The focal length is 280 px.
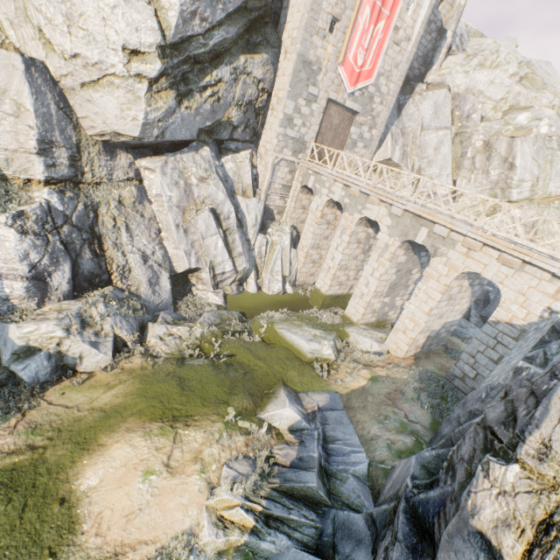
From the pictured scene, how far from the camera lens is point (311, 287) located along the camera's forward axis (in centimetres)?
2094

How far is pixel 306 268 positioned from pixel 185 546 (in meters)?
16.1

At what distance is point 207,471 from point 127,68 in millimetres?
15800

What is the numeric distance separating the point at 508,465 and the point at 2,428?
1227cm

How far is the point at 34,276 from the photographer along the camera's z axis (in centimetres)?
1069

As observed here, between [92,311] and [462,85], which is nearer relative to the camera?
[92,311]

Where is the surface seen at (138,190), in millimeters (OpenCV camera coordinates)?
(-7389, -4690, 14641)

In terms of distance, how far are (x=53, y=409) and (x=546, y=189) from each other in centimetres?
3353

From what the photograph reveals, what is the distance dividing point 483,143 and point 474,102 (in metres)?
3.68

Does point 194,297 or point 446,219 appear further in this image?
point 194,297

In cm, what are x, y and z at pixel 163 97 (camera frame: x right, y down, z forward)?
(-558, -871, 1338)

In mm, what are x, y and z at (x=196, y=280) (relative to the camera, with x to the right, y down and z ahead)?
(-4980, 26, 16688)

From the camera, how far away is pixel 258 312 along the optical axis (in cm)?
1691

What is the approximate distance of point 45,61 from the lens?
1213 cm

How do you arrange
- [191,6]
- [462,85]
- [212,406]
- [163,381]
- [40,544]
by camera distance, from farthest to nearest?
1. [462,85]
2. [191,6]
3. [163,381]
4. [212,406]
5. [40,544]

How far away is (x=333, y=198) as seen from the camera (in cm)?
1708

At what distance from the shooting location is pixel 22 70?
37.3 ft

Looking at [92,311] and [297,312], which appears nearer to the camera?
[92,311]

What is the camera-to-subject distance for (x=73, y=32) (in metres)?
11.6

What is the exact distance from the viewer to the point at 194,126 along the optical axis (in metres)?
15.1

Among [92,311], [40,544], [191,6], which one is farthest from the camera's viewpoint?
[191,6]

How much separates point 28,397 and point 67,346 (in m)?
1.82

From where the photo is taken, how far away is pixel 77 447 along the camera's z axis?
314 inches
